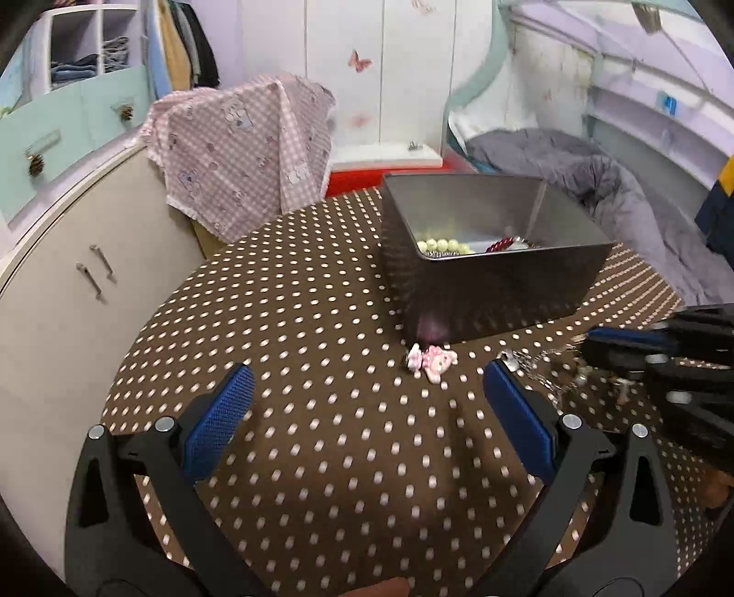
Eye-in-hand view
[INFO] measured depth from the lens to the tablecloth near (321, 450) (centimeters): 12
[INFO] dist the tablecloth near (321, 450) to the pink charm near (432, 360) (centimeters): 8
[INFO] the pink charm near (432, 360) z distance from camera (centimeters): 15
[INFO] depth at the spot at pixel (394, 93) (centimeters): 128
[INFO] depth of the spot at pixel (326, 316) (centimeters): 18
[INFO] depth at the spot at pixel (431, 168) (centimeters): 130
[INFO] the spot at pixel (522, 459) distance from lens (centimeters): 7
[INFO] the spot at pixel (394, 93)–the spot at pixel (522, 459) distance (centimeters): 163
